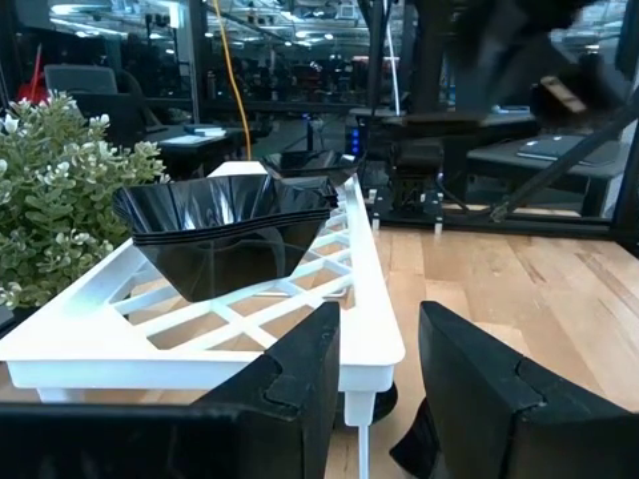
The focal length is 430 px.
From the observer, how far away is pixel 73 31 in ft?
11.55

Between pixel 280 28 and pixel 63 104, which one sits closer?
pixel 63 104

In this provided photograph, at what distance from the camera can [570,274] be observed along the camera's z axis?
57.5cm

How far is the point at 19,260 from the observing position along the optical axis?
0.28 meters

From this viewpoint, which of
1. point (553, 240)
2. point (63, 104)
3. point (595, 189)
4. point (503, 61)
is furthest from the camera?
point (595, 189)

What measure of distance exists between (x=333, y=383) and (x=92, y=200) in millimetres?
259

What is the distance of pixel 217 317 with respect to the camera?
0.20 meters

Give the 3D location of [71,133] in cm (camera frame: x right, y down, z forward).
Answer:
(-17.5, -7.5, 31.3)

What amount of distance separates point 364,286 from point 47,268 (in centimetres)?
21.1

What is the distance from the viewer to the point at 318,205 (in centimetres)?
20.2

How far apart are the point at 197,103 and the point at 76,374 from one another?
3095mm

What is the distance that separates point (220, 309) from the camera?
0.623 ft

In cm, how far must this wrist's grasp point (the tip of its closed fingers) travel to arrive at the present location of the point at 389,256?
52.7

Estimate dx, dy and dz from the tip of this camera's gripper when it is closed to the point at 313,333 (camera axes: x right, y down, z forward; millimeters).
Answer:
(-17, -2, -25)

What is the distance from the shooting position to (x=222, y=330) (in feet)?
0.58

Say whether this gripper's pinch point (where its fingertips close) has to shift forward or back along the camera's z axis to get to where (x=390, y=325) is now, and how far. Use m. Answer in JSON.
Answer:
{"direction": "forward", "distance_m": 0.049}

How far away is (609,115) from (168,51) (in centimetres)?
366.5

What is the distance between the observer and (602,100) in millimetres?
300

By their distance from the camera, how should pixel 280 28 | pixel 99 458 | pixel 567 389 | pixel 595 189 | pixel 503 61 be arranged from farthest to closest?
pixel 280 28 > pixel 595 189 > pixel 503 61 > pixel 567 389 > pixel 99 458

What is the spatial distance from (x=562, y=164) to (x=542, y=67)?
19.60 inches

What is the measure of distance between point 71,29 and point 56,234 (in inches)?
160.35

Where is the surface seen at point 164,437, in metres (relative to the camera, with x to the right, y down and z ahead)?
(-0.013, 0.016, 0.035)

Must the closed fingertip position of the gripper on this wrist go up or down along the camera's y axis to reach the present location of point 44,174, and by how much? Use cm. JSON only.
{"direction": "up", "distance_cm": 6.0}

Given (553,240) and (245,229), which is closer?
(245,229)

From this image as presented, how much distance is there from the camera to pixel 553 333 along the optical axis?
43.4 centimetres

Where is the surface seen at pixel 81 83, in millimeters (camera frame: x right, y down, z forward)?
(-1846, -1218, 3444)

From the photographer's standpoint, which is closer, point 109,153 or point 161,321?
point 161,321
